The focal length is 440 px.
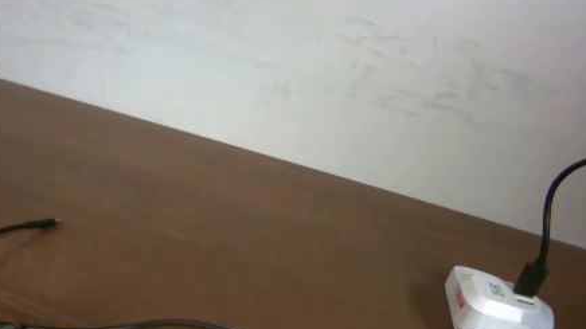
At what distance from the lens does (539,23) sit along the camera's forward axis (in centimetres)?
52.7

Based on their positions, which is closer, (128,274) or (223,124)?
(128,274)

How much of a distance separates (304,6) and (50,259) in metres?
0.411

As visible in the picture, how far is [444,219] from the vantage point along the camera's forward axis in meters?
0.599

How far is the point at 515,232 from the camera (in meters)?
0.617

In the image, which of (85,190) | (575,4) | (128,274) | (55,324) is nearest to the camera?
(55,324)

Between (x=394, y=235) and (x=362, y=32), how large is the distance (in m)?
0.250

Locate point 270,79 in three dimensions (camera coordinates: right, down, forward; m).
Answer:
(-0.032, -0.114, 0.597)

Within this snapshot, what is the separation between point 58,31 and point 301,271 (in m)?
0.500

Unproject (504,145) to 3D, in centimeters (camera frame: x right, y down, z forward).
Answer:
(26.6, -2.3, 58.7)

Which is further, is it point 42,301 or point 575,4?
point 575,4

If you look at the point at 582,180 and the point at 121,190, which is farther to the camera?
the point at 582,180

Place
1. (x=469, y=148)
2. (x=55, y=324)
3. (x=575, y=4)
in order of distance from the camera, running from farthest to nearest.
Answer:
(x=469, y=148) > (x=575, y=4) > (x=55, y=324)

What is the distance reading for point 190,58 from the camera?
0.602 metres

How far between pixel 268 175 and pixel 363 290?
0.730 ft

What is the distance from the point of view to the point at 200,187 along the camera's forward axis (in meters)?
0.505

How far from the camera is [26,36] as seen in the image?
2.032 ft

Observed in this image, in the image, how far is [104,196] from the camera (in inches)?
17.10

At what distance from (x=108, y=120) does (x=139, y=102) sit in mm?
53

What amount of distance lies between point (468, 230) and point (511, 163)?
102 mm

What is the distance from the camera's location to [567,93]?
55.2cm

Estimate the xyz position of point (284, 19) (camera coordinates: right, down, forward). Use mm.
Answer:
(-13, -183, 566)

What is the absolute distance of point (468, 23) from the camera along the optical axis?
0.538 metres
